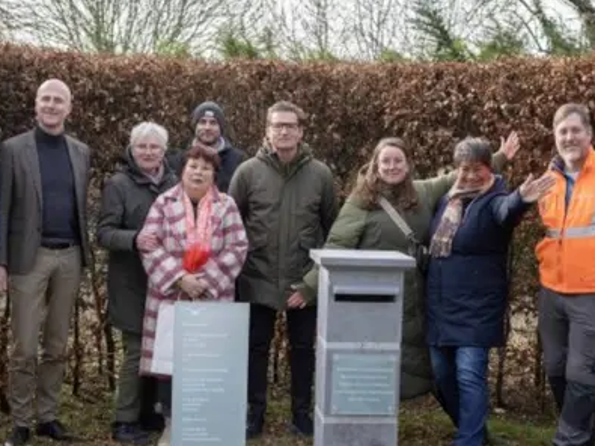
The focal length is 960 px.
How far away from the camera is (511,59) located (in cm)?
722

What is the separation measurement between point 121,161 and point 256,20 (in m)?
13.2

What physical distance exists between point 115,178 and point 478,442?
2.89 metres

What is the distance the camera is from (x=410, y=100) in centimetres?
742

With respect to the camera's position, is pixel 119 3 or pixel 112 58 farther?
pixel 119 3

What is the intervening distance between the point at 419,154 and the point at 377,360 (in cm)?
247

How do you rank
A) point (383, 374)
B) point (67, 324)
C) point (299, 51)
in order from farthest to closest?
point (299, 51) > point (67, 324) > point (383, 374)

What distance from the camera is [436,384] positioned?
20.6 feet

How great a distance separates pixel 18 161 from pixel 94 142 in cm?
117

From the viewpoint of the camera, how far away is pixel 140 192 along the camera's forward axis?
6359 millimetres

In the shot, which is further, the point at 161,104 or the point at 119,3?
the point at 119,3

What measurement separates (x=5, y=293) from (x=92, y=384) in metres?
1.35

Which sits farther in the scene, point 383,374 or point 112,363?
point 112,363

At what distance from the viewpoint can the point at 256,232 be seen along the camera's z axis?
6396 mm

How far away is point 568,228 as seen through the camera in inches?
221

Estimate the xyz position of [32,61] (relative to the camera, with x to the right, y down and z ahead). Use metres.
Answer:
(-1.92, -1.17, 6.98)

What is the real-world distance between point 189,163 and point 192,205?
10.3 inches

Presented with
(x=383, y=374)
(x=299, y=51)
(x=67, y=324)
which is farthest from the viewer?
(x=299, y=51)

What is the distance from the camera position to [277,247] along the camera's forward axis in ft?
21.0

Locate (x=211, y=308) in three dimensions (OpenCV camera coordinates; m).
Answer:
(-0.45, 0.45, 5.11)

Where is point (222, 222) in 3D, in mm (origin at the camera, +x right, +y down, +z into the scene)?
(-466, -5, 5959)

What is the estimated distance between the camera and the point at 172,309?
5.70 meters

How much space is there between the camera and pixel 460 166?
5909mm
